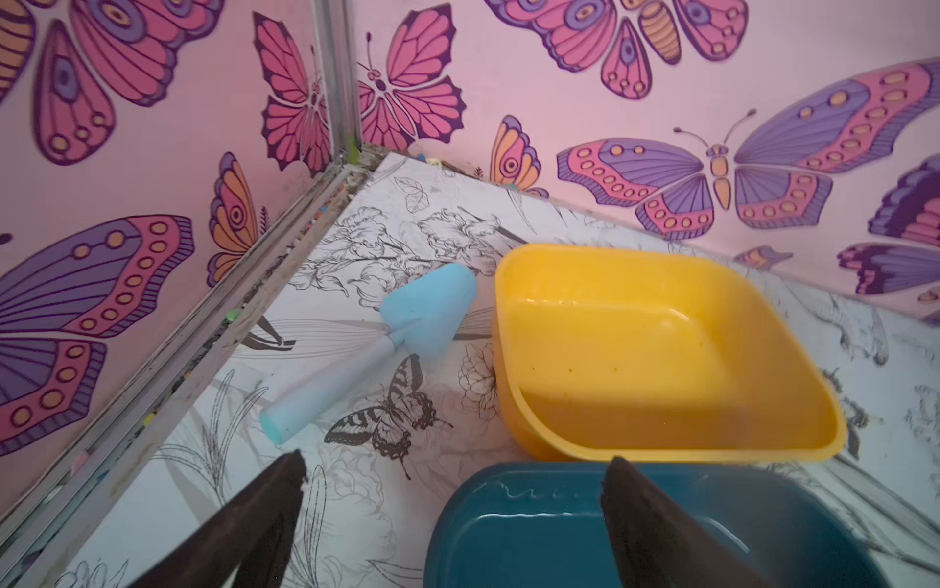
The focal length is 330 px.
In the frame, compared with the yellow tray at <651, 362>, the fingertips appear lower.
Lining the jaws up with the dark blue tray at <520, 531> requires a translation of 2 inches to the right and 5 inches down.
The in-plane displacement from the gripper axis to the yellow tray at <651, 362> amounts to 7 inches to the right and 4 inches down.
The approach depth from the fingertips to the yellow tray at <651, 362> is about 7 inches.
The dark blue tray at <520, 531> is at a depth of 8 inches.
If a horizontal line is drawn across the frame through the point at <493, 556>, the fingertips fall above it.
